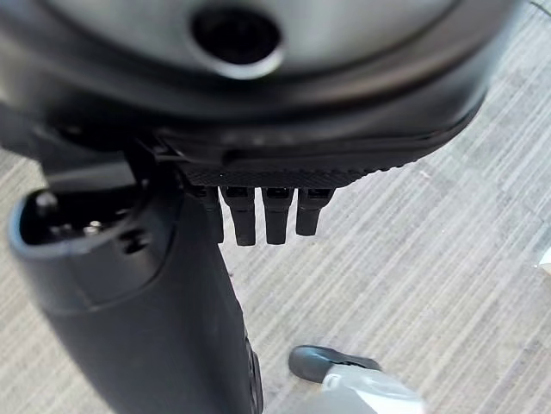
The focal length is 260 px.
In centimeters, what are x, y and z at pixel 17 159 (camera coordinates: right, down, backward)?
(-81.8, -17.9, -82.0)

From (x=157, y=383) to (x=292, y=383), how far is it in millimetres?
643

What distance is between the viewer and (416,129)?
0.060m

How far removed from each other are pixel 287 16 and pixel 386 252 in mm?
667

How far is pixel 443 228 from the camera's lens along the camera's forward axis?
0.637 meters

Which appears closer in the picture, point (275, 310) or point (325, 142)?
point (325, 142)

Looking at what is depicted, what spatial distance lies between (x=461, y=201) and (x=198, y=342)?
0.759 metres

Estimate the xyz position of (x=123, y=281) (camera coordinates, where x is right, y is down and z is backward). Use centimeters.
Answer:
(-2.9, 1.3, -5.1)

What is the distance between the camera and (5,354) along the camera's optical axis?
0.695 meters

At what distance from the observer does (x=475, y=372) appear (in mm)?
561

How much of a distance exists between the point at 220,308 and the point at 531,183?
2.854ft

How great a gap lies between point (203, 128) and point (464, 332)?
0.739 m

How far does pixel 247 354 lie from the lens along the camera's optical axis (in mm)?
91

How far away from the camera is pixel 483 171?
0.660 meters

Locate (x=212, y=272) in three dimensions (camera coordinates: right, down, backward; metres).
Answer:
(-0.017, 0.015, -0.069)

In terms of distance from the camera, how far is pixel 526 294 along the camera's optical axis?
22.99 inches

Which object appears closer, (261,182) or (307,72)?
(307,72)

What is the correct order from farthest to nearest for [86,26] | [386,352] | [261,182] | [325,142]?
[386,352]
[261,182]
[325,142]
[86,26]

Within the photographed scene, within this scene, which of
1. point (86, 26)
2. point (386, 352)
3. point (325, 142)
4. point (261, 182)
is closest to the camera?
point (86, 26)

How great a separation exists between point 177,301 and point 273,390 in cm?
66.4

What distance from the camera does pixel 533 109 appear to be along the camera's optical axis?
2.238ft

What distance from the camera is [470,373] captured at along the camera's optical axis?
56.1 centimetres
